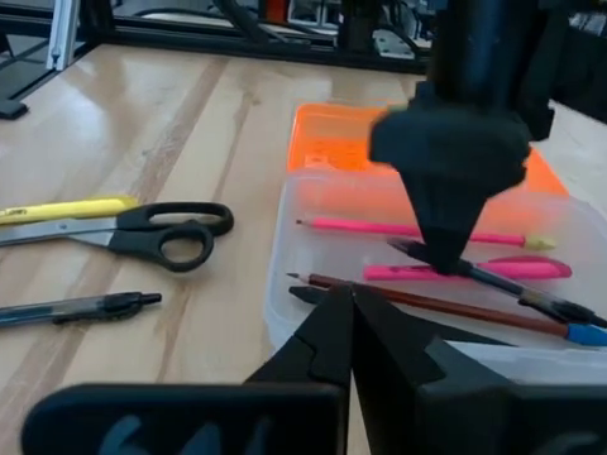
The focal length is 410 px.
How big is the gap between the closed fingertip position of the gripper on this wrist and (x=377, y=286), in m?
0.151

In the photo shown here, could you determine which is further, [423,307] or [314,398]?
[423,307]

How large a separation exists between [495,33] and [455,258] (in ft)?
0.370

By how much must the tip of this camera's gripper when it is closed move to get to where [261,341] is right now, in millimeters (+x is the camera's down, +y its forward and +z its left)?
(43, 113, 35)

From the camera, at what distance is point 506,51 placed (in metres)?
0.175

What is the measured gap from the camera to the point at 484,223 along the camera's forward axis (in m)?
0.300

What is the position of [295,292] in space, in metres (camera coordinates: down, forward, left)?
(0.038, 0.238, 0.005)

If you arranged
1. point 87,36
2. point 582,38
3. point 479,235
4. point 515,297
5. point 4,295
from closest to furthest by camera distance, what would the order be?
1. point 582,38
2. point 4,295
3. point 515,297
4. point 479,235
5. point 87,36

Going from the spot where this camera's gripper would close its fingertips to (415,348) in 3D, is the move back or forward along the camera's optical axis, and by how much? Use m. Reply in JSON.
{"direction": "back", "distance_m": 0.040}

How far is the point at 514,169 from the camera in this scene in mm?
137

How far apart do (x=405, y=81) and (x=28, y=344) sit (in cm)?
50.3

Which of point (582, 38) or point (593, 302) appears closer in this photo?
point (582, 38)

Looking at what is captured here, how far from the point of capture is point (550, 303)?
0.243 metres

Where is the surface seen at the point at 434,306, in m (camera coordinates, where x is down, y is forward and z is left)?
(0.047, 0.241, -0.077)

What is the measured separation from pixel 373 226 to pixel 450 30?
5.50 inches

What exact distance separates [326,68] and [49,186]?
0.376 meters

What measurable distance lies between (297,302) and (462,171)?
130mm

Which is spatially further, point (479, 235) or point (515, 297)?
point (479, 235)

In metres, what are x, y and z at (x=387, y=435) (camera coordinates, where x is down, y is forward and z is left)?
(0.037, 0.072, -0.015)

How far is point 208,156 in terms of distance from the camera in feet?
1.195

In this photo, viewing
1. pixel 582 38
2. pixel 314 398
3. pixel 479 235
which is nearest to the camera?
pixel 314 398

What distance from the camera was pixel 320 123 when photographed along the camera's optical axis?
0.385 m

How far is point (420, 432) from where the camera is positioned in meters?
0.056

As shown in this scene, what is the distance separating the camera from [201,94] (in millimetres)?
462

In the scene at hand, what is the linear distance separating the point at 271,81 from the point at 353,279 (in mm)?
335

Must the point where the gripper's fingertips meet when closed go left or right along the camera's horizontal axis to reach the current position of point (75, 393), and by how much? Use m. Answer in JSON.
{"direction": "left", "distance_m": 0.032}

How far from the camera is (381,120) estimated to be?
0.150m
